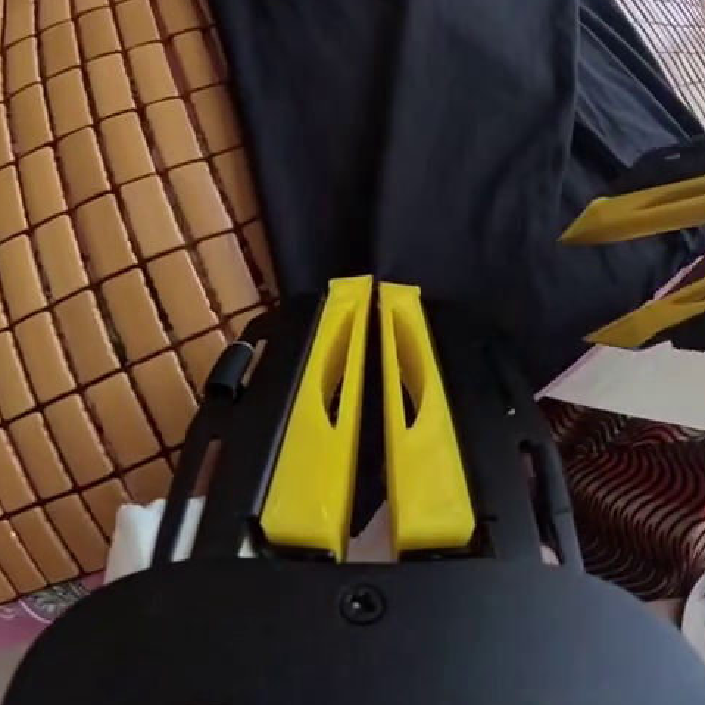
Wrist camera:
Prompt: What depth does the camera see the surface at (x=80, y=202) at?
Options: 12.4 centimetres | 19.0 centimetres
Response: 19.0 centimetres

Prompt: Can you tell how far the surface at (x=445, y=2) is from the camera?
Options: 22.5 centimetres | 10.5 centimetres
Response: 22.5 centimetres

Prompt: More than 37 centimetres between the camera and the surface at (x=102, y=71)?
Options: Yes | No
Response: No

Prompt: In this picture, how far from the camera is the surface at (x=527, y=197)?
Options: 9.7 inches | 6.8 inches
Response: 9.7 inches

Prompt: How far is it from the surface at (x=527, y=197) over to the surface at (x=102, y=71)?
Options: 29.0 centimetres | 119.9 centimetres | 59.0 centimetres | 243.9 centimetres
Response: 29.0 centimetres

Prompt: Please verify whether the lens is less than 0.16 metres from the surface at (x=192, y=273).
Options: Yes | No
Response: No

